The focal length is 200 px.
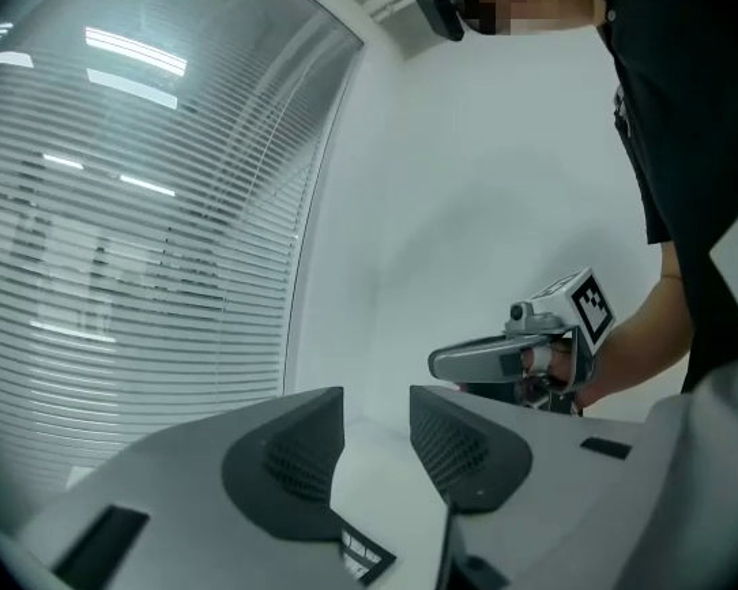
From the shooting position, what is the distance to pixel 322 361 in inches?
21.77

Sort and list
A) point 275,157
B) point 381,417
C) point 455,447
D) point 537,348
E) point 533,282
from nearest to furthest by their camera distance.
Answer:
1. point 455,447
2. point 537,348
3. point 533,282
4. point 275,157
5. point 381,417

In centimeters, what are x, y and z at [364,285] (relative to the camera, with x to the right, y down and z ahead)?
(-1.6, -3.1, 66.4)

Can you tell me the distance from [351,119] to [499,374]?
854 mm

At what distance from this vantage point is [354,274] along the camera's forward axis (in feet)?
2.080

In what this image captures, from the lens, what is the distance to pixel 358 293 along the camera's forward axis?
0.648 meters

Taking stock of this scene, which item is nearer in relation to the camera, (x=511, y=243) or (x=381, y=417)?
(x=511, y=243)

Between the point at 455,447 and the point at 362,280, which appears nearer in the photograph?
the point at 455,447

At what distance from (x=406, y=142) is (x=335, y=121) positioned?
0.298 m

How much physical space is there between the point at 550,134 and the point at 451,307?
595mm

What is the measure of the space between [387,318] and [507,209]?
0.473 metres

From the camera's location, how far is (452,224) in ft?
1.768

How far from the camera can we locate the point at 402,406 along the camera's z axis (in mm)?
578

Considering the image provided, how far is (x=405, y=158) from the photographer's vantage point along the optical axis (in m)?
0.682

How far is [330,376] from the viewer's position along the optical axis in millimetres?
570

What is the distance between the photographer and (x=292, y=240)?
20.10 inches

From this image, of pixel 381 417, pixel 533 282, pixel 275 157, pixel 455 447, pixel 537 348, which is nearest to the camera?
pixel 455 447

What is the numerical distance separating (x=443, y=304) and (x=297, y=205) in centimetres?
47.7

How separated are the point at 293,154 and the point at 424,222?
0.432 m

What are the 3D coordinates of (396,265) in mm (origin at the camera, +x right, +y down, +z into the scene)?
(89, -97, 650)

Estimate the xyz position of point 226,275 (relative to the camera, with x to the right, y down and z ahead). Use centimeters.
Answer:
(-31.0, -3.9, 40.2)

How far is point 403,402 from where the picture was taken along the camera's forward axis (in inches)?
22.68

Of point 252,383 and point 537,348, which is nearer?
point 537,348
